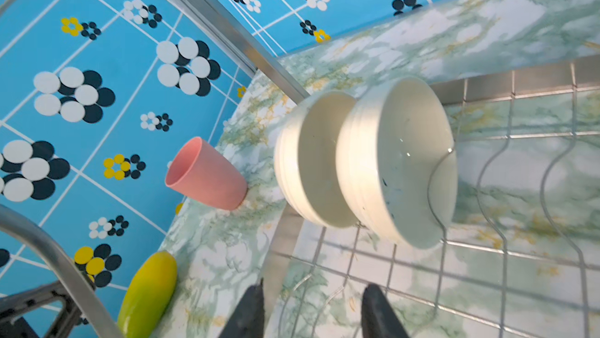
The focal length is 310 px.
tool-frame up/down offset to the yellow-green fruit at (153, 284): Down by 12.0 inches.
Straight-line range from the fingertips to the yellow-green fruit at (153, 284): 17.6 inches.
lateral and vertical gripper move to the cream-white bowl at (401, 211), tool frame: Right by 2.6 inches, down by 2.2 inches.
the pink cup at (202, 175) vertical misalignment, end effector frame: Down by 6.5 inches.
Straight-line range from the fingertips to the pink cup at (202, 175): 14.7 inches.
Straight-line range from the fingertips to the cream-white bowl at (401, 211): 5.4 inches.
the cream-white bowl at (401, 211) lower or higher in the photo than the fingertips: Higher.
